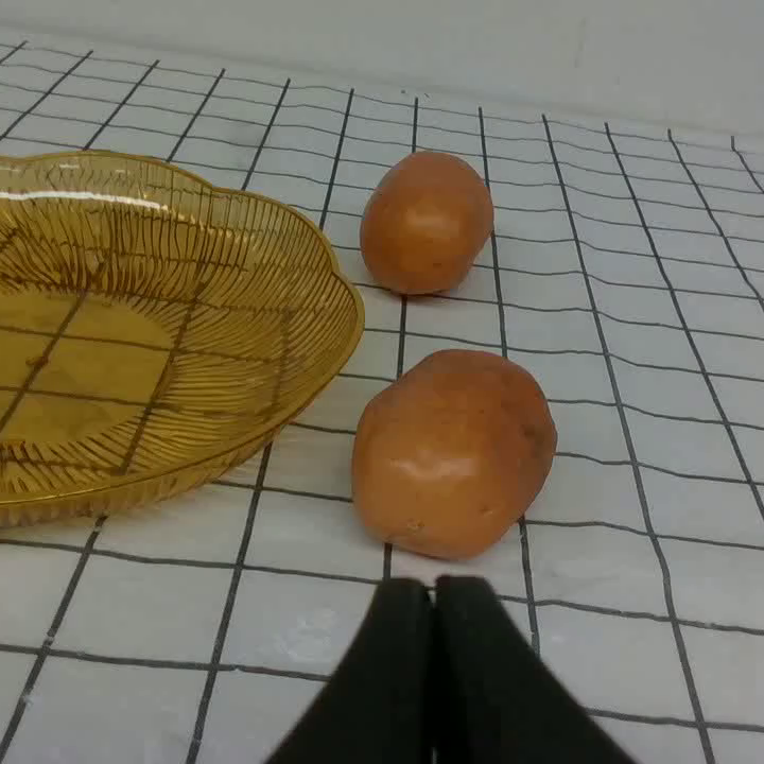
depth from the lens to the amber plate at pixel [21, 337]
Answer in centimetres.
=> 40.1cm
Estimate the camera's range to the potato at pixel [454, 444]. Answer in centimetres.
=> 29.8cm
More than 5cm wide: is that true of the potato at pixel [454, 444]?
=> yes
